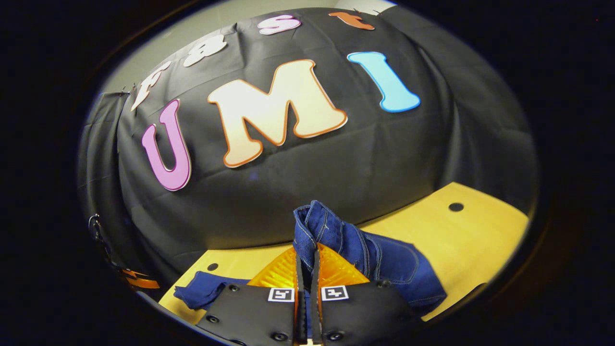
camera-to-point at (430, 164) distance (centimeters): 43.9
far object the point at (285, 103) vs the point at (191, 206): point at (191, 206)
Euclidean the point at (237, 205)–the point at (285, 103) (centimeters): 37.0
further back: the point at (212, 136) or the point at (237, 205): point at (237, 205)
